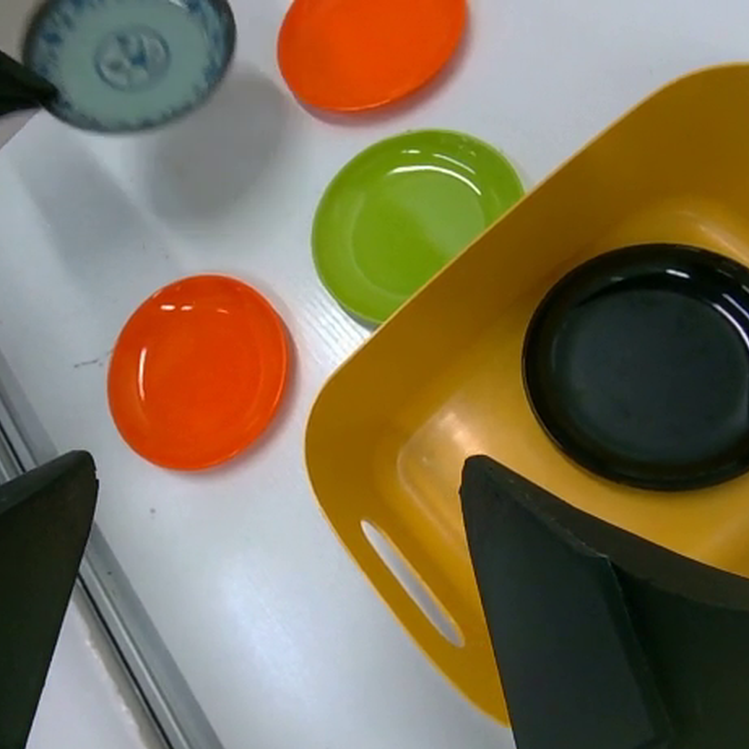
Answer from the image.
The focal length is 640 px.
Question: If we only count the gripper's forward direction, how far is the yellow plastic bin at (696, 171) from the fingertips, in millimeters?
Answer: 257

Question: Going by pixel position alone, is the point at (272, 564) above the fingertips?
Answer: No.

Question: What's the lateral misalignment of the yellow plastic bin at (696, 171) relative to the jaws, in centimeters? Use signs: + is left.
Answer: -23.8

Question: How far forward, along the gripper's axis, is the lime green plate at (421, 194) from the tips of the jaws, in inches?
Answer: 12.8

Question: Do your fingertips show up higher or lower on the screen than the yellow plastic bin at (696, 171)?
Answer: Lower.

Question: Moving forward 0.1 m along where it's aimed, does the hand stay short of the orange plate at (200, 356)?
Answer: Yes.

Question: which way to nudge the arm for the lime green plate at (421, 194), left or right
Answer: right

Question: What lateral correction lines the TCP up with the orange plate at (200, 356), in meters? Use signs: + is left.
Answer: +0.073

